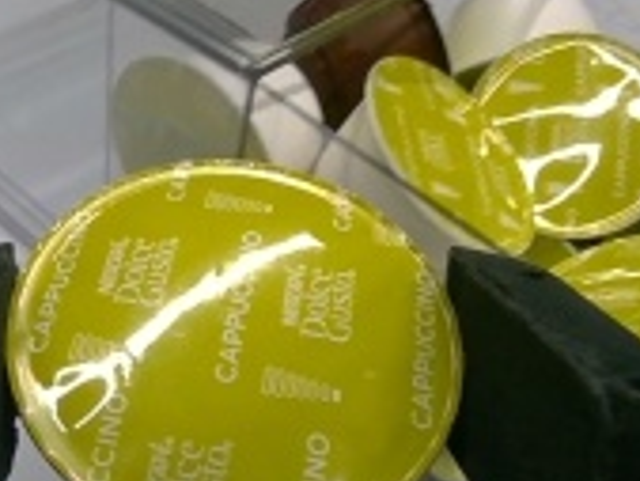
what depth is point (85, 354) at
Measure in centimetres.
About 8.6 centimetres from the camera.
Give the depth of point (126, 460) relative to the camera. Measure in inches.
It's about 3.3 inches away.
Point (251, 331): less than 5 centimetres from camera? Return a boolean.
false
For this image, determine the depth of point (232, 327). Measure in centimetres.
9.1 centimetres from the camera.
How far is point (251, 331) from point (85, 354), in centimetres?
I get 1.9 centimetres.
